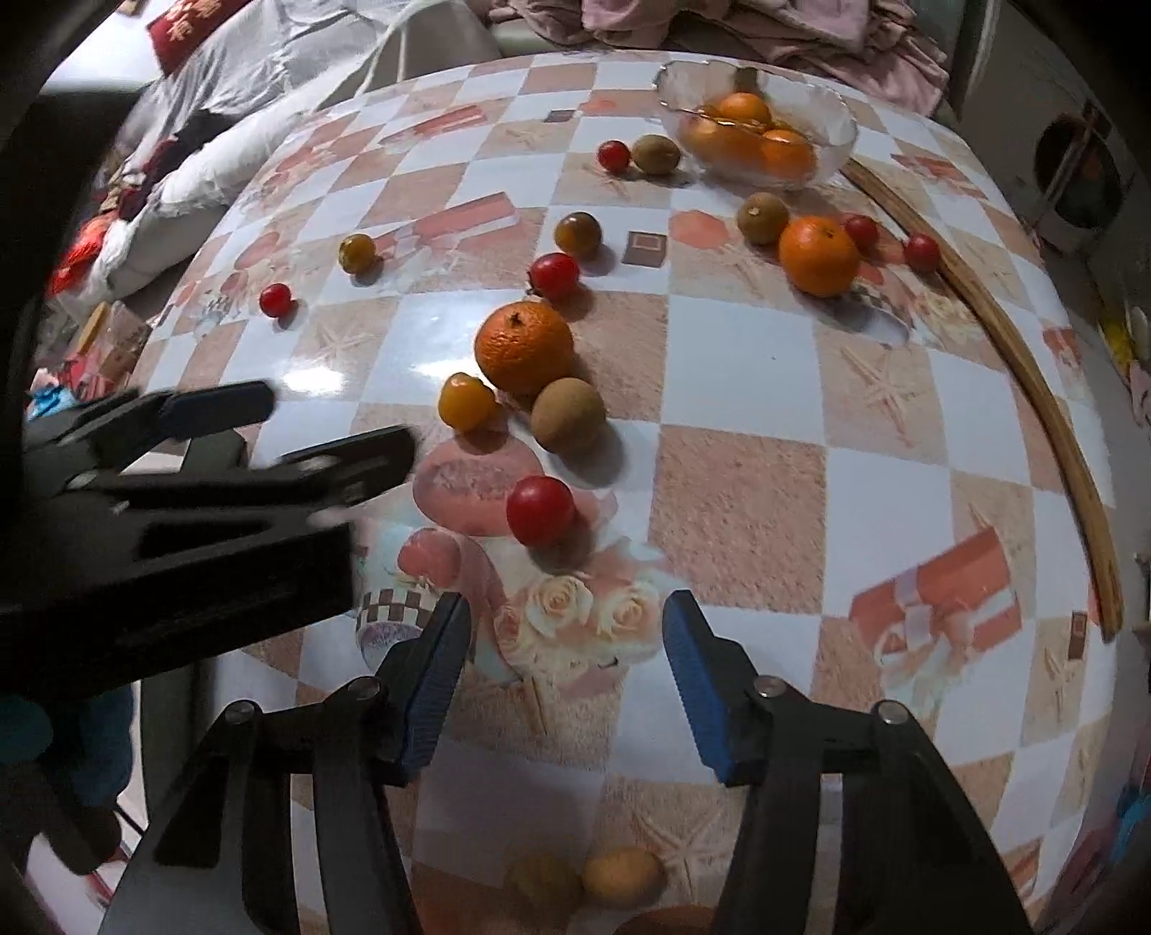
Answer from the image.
Tell me if the brown fruit at pixel (569, 413) would slide into a 5 cm opening without touching the sides.
Options: No | Yes
Yes
Find the true width of the red tomato at pixel (541, 508).
Options: 2.2 cm | 3.8 cm
2.2 cm
Distance of the brown fruit at pixel (569, 413) from the lens?
Options: 30.2 cm | 14.4 cm
14.4 cm
Find the distance between the red tomato at pixel (541, 508) and the camera.
Options: 19.9 cm | 14.0 cm
14.0 cm
